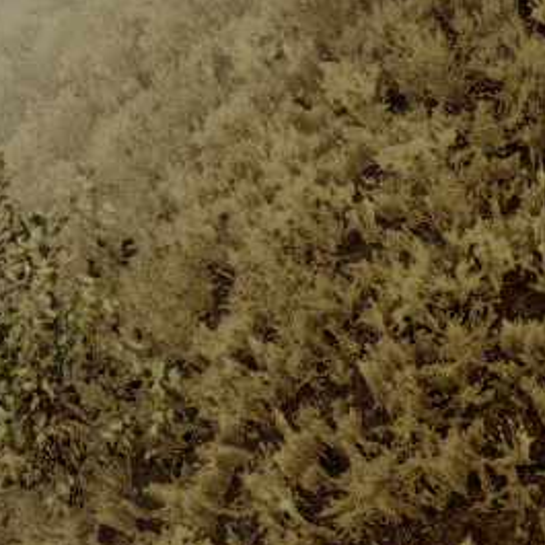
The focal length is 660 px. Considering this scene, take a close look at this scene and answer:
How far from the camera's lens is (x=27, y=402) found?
111 inches

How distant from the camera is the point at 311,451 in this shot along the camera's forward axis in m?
3.70

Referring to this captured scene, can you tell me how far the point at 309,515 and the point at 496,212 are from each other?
1986 millimetres

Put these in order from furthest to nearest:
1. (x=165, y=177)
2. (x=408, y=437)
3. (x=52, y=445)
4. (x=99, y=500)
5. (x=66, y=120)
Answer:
(x=66, y=120) → (x=165, y=177) → (x=99, y=500) → (x=52, y=445) → (x=408, y=437)

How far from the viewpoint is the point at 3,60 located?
930cm

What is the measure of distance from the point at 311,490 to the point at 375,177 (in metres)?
2.40

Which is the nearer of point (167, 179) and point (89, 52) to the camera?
point (167, 179)

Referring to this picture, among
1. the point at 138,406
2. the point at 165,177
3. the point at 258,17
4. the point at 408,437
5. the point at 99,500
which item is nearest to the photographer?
the point at 408,437

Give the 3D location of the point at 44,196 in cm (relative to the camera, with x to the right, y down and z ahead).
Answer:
(-239, -74, 701)

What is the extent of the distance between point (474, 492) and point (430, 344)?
80 cm

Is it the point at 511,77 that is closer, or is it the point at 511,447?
the point at 511,447

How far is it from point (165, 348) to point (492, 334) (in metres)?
2.24

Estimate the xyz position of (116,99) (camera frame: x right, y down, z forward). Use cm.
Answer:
(-175, -185, 768)

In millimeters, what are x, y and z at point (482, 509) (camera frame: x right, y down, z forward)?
(971, 1108, 2944)

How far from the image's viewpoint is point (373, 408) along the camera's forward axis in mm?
3778

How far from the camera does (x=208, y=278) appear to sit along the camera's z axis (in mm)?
4946

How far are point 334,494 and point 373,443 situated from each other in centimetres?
39

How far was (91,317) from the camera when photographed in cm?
353

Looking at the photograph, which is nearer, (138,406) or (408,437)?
(408,437)

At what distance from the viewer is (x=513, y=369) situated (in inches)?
129

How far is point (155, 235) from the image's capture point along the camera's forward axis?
5747 millimetres

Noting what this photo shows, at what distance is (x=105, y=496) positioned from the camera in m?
4.08

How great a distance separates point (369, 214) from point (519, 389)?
1526mm
